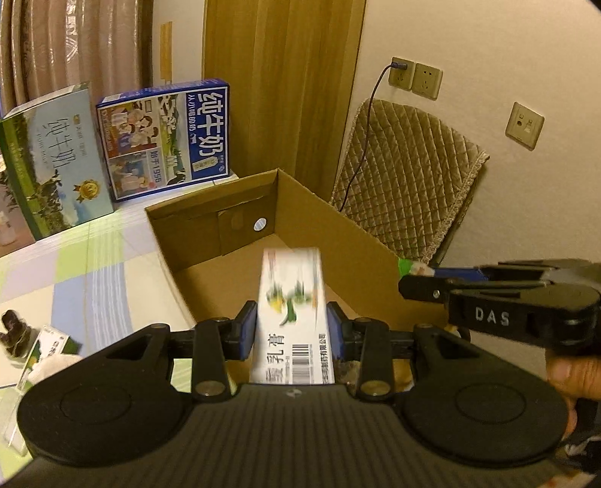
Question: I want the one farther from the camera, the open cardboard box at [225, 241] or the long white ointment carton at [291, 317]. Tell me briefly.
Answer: The open cardboard box, I'd say.

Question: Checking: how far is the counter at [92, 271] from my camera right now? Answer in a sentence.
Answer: Its depth is about 14.9 inches.

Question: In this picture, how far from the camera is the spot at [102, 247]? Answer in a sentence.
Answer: The depth is 16.6 inches.

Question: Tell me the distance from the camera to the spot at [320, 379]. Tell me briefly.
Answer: Looks like 4.4 inches.

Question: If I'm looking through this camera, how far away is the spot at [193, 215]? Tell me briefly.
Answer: Close to 14.5 inches.

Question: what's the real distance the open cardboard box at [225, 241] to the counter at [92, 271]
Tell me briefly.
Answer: Around 9.5 inches, point to point.

